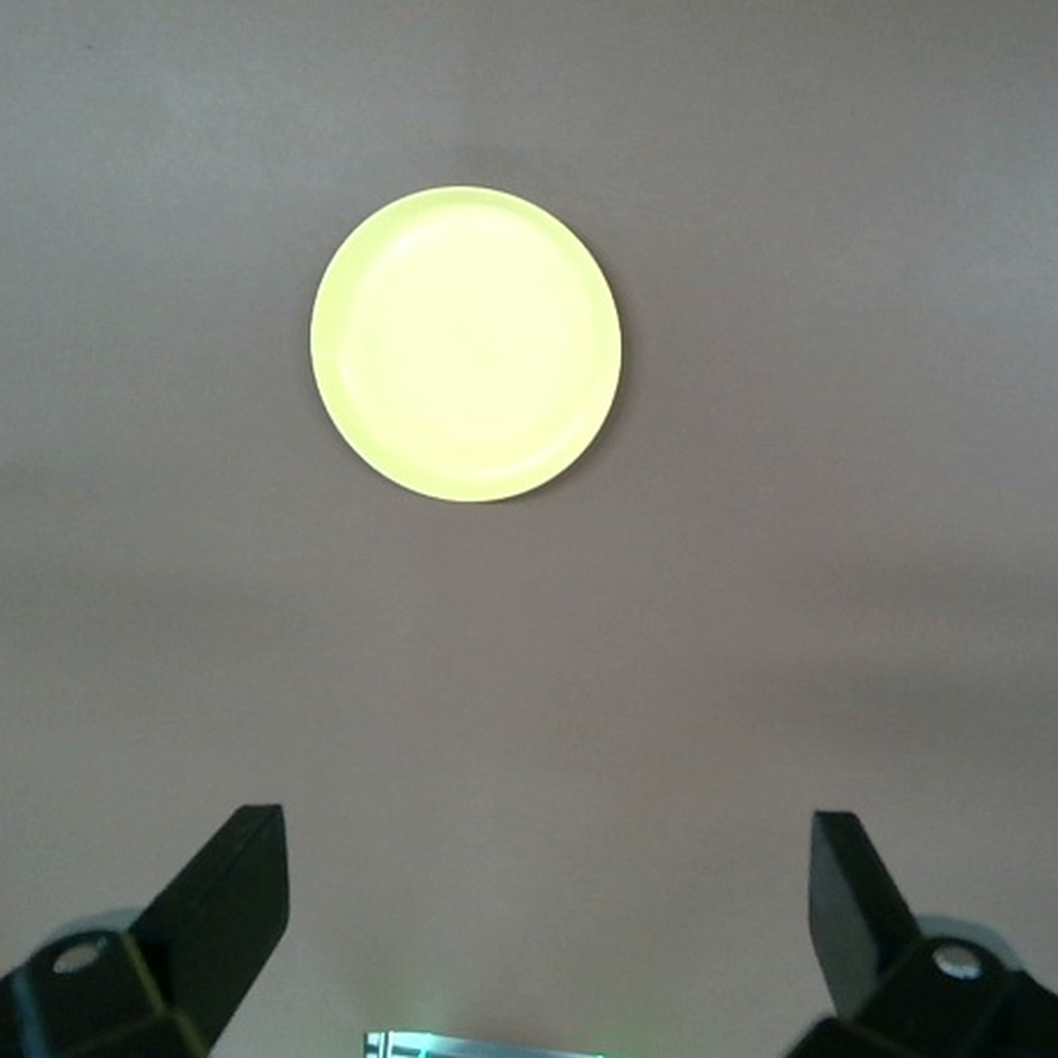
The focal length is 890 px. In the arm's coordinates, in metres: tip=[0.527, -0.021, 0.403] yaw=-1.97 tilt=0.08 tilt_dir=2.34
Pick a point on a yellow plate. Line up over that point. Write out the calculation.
Yellow plate: pixel (465, 339)
Where the gripper would land: (614, 483)
Offset right in the picture ≈ -0.089 m
Offset up in the picture ≈ 0.090 m
Picture right, in the arm's axes = (cos(yaw), sin(yaw)) = (cos(-1.97), sin(-1.97)) = (-0.389, -0.921)
Picture up, in the arm's axes = (-sin(yaw), cos(yaw)) = (0.921, -0.389)
Move = offset right × picture right + offset up × picture up = -0.089 × (-0.389, -0.921) + 0.090 × (0.921, -0.389) = (0.118, 0.047) m
New position = tip + move = (0.527, -0.021) + (0.118, 0.047) = (0.645, 0.026) m
Length of the move = √(0.118² + 0.047²) = 0.127 m
Lined up before moving (within 0.02 m)? 0.127 ≥ 0.02, so no
